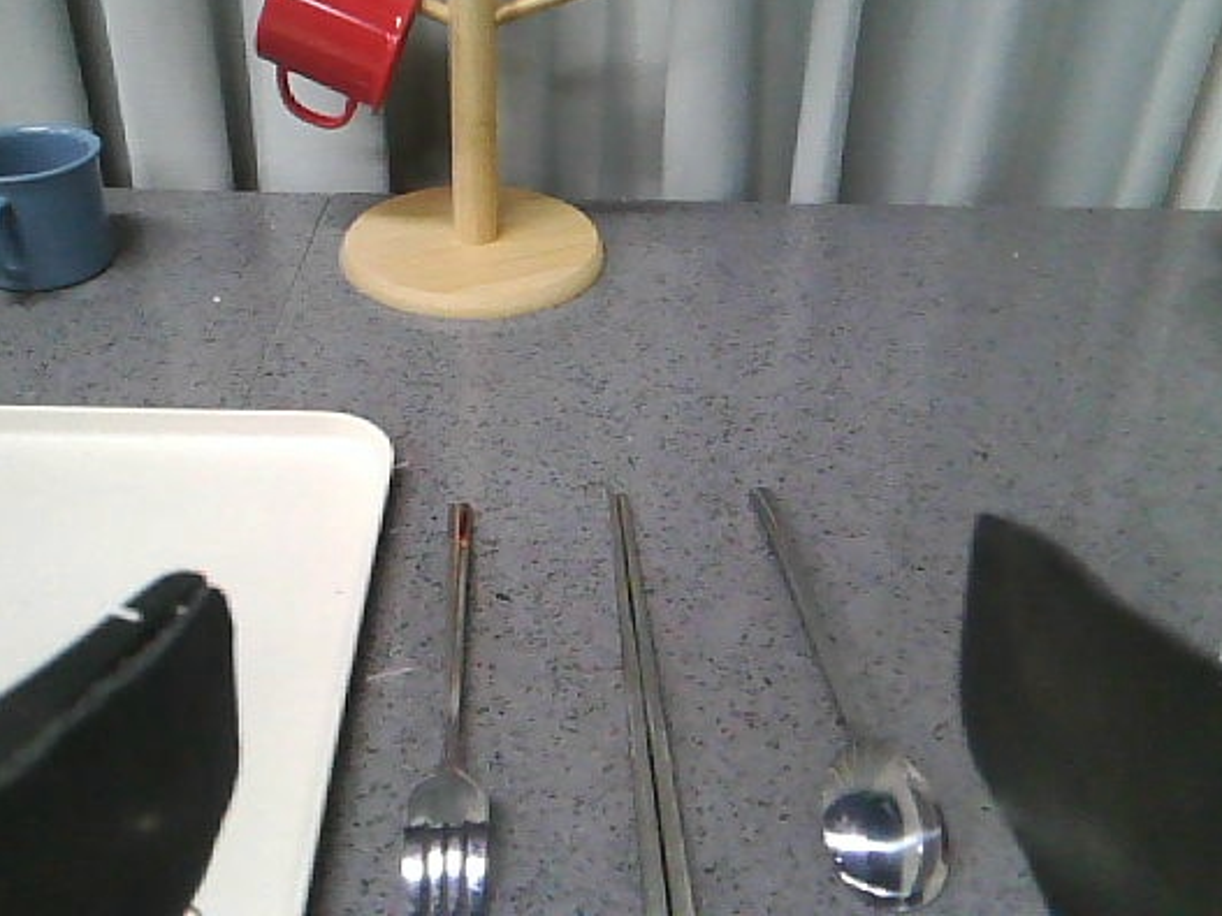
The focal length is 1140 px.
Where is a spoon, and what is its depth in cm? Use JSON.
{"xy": [882, 812], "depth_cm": 34.8}
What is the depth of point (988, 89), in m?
0.71
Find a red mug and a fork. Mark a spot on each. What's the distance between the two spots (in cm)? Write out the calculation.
Red mug: at (337, 17), depth ≈ 56.5 cm
Fork: at (444, 845), depth ≈ 33.0 cm
Difference across the image ≈ 31.3 cm
Depth difference = 56.5 - 33.0 = 23.5 cm
Straight-line distance = √(difference across the image² + depth difference²) = √(31.3² + 23.5²) = 39.1 cm
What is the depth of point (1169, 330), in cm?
61.1
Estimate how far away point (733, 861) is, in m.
0.34
